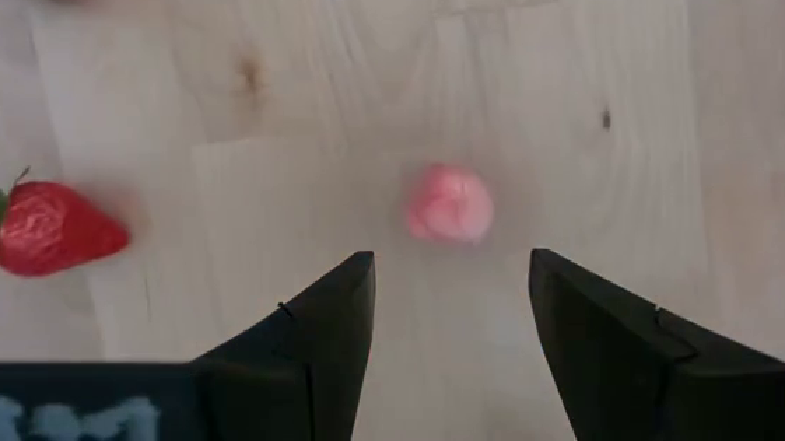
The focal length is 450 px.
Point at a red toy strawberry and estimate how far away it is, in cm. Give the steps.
Pixel: (37, 231)
Opposite edges: (25, 182), (47, 275)
Size in pixels = √((47 − 25)² + (275 − 182)²) = 96 px
Physical size ≈ 3.0 cm
Distance = focal length × physical size ÷ size in pixels = 450 × 3.0 ÷ 96 = 14.1 cm
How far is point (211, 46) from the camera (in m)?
0.160
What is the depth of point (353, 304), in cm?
7.8
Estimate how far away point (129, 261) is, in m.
0.167
